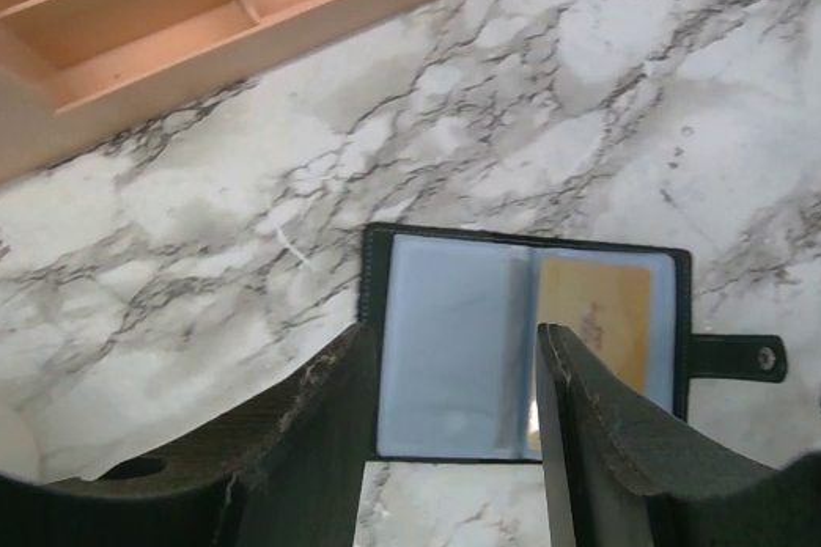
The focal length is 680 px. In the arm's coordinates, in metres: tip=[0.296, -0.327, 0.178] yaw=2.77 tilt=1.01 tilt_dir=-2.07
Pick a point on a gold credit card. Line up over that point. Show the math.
Gold credit card: pixel (595, 296)
Spot straight below the gripper: (406, 338)
Offset right in the image ≈ 0.085 m
Offset up in the image ≈ 0.019 m
Image right, in the arm's axes = (cos(yaw), sin(yaw)) = (cos(2.77), sin(2.77)) = (-0.932, 0.363)
Image up, in the arm's axes = (-sin(yaw), cos(yaw)) = (-0.363, -0.932)
Move = offset right × image right + offset up × image up = 0.085 × (-0.932, 0.363) + 0.019 × (-0.363, -0.932) = (-0.086, 0.013) m
Goal = tip + move = (0.296, -0.327) + (-0.086, 0.013) = (0.210, -0.314) m
Length of the move = √((-0.086)² + 0.013²) = 0.087 m
Lined up already (within 0.02 m)? 0.087 ≥ 0.02, so no
